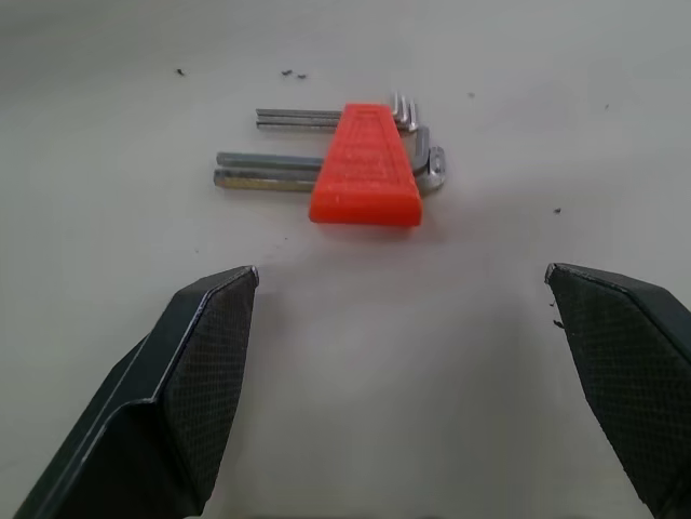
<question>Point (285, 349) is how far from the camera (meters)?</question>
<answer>The distance between the lens and point (285, 349) is 0.098 meters.</answer>
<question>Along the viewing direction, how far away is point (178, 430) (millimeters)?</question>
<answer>The camera sees point (178, 430) at a depth of 60 millimeters.</answer>
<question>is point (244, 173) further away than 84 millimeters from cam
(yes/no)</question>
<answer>Yes.</answer>
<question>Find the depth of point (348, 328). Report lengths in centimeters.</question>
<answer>Point (348, 328) is at a depth of 10.1 centimeters.</answer>
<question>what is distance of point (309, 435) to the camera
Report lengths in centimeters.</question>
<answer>The camera is separated from point (309, 435) by 8.7 centimeters.</answer>
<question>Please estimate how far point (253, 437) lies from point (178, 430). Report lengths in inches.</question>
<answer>The estimated distance from point (178, 430) to point (253, 437) is 1.2 inches.</answer>
